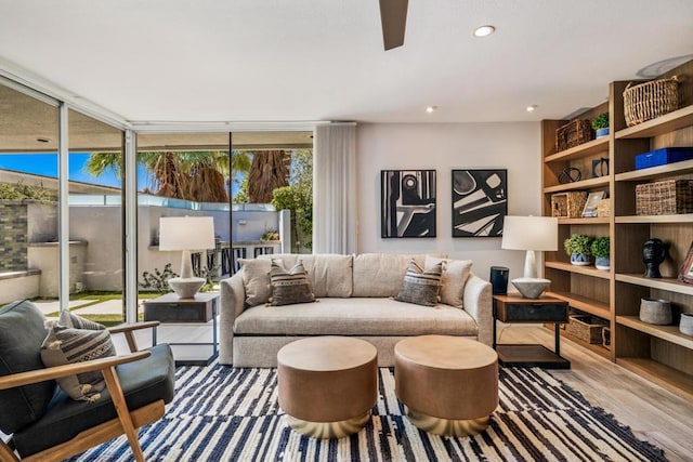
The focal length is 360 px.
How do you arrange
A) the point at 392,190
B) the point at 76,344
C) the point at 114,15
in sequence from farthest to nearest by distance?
the point at 392,190, the point at 114,15, the point at 76,344

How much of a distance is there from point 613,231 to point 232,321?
11.5 ft

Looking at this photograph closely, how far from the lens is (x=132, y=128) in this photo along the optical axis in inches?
175

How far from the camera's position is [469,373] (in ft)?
6.56

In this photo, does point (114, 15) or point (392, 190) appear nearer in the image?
point (114, 15)

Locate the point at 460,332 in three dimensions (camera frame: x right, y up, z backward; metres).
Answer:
(0.96, -0.86, -2.99)

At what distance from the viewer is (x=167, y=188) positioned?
479 centimetres

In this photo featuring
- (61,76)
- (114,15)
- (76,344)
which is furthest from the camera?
(61,76)

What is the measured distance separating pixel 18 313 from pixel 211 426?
3.96 feet

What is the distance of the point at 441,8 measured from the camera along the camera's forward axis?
2.07 metres

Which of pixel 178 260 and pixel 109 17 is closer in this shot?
pixel 109 17

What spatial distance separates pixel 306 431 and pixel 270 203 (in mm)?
3212

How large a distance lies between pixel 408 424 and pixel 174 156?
14.2 feet

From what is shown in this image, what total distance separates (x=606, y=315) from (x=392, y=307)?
78.5 inches

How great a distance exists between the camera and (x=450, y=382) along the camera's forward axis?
78.4 inches

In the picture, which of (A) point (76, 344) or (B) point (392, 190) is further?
(B) point (392, 190)

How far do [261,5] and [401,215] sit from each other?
9.32 ft

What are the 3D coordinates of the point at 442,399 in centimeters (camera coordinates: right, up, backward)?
(54, -95, -200)

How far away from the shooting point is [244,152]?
15.5 ft

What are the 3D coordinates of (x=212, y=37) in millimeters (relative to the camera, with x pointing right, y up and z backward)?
(-903, 1308, -2396)

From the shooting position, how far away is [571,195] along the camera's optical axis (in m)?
3.97

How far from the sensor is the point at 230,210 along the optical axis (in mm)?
4707

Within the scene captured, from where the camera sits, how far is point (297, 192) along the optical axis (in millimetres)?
4730
